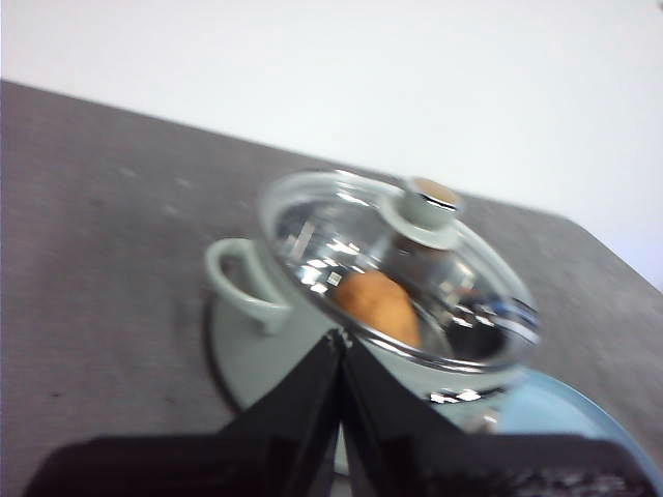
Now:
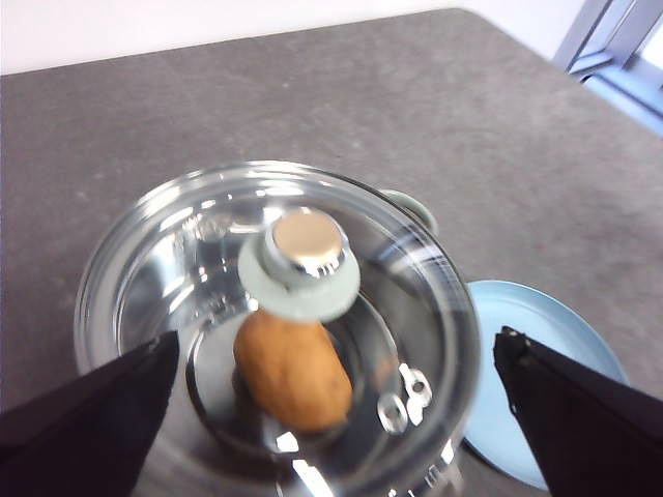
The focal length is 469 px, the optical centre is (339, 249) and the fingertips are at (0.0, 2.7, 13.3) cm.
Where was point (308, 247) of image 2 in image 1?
[435, 194]
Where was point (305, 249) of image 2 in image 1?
[431, 194]
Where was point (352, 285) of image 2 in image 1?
[453, 240]
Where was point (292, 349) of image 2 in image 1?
[385, 295]
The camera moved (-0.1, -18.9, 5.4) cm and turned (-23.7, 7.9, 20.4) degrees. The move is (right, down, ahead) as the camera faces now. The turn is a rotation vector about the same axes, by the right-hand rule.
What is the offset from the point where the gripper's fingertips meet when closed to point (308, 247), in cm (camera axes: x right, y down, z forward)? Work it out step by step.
Same point in image 1: (435, 194)
Lens distortion: small
Without the rotation = (435, 194) rotated by (23.7, -7.9, -20.4) degrees = (313, -44)
Shift in y = -44 - 247 = -291 px
Pixels from centre = -44 - 249 = -293 px
Depth = (focal length · move down - pixels from centre · move ahead) / shift = (469 · (-18.9) - (-293) · 5.4) / (-291) = (-8864.1 - (-1582.2)) / (-291) = -7281.9 / (-291) = 25.0 cm
Right of the camera = (x - centre x) · depth / focal length = (308 - 339) · 25.0 / 469 = -1.7 cm
Down from the camera = (y - centre y) · depth / focal length = (247 - 249) · 25.0 / 469 = -0.1 cm
Offset = (right, down, depth) - fingertips = (-1.7, -0.1, 25.0) - (0.0, 2.7, 13.3) = (-1.7, -2.8, 11.7) cm
Between the fingers? no
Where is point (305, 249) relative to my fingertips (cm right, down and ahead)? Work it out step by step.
Same point in image 1: (431, 194)
Lens distortion: small
Without the rotation = (431, 194) rotated by (23.7, -7.9, -20.4) degrees = (309, -42)
Shift in y = -42 - 249 = -291 px
Pixels from centre = -42 - 249 = -291 px
Depth = (focal length · move down - pixels from centre · move ahead) / shift = (469 · (-18.9) - (-291) · 5.4) / (-291) = (-8864.1 - (-1571.4)) / (-291) = -7292.7 / (-291) = 25.1 cm
Right of the camera = (x - centre x) · depth / focal length = (305 - 339) · 25.1 / 469 = -1.8 cm
Down from the camera = (y - centre y) · depth / focal length = (249 - 249) · 25.1 / 469 = 0.0 cm
Offset = (right, down, depth) - fingertips = (-1.8, 0.0, 25.1) - (0.0, 2.7, 13.3) = (-1.8, -2.7, 11.8) cm
Between the fingers? no
